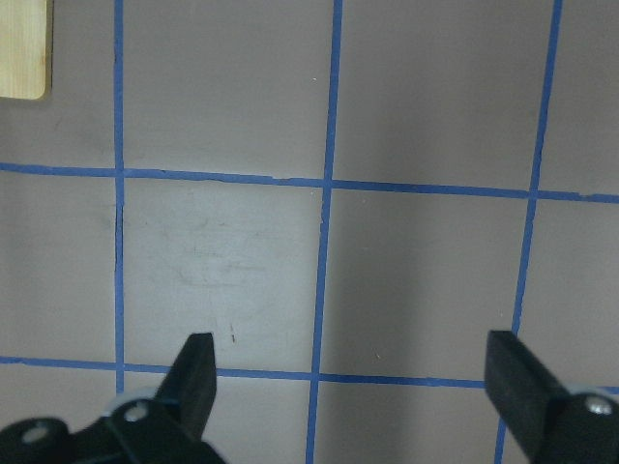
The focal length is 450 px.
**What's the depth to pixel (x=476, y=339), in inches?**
Looks like 21.3 in.

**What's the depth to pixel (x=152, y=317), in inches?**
Looks like 21.2 in.

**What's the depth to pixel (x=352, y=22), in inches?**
Looks like 20.0 in.

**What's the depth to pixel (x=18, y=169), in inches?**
Looks like 20.5 in.

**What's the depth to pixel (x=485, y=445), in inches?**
Looks like 21.7 in.

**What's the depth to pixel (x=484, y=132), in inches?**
Looks like 20.5 in.

